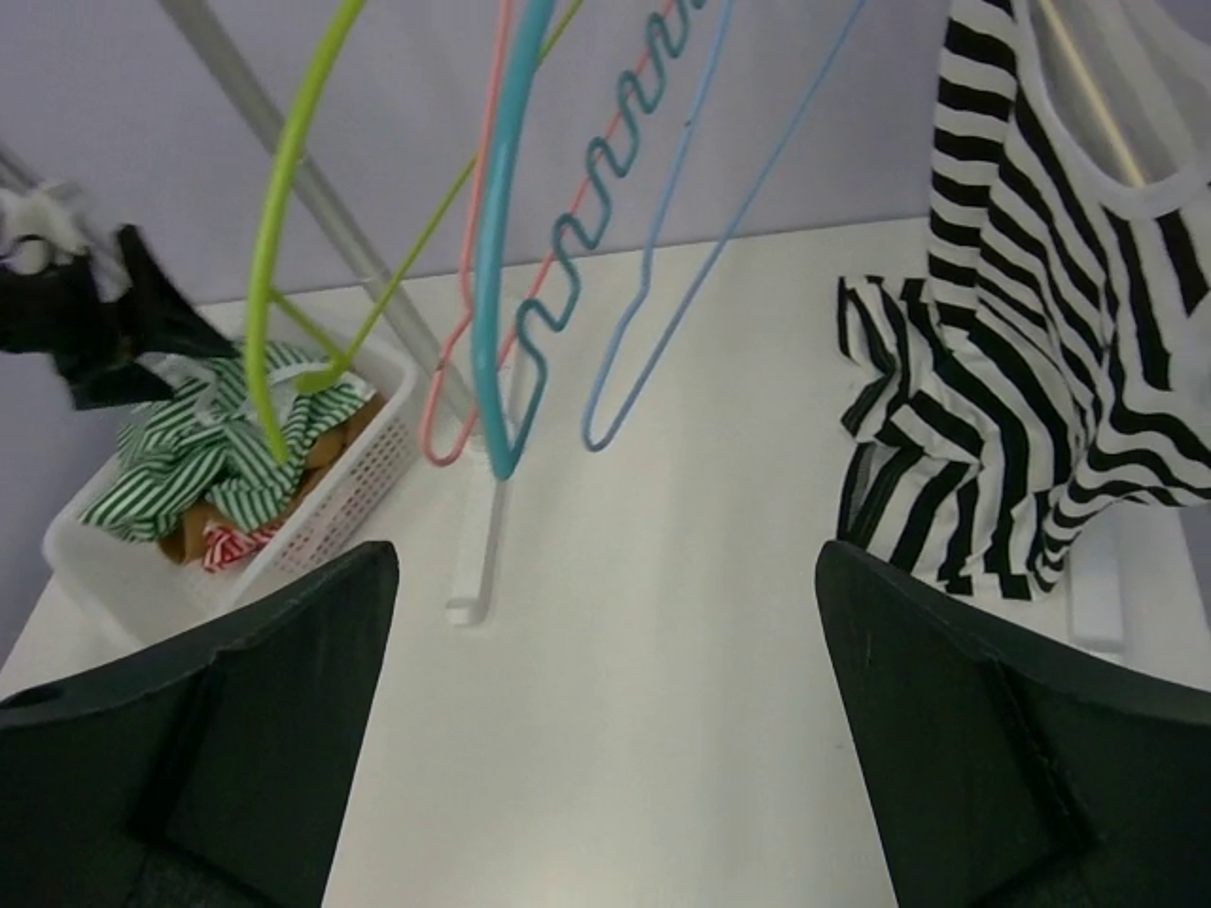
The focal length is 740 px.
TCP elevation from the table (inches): 17.4
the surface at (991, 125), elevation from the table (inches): 8.8
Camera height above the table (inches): 22.5
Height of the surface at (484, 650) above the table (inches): 0.0
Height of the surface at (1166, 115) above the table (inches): 13.8
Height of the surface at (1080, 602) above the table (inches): 0.6
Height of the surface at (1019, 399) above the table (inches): 1.6
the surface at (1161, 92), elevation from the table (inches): 13.9
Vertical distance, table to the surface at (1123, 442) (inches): 9.3
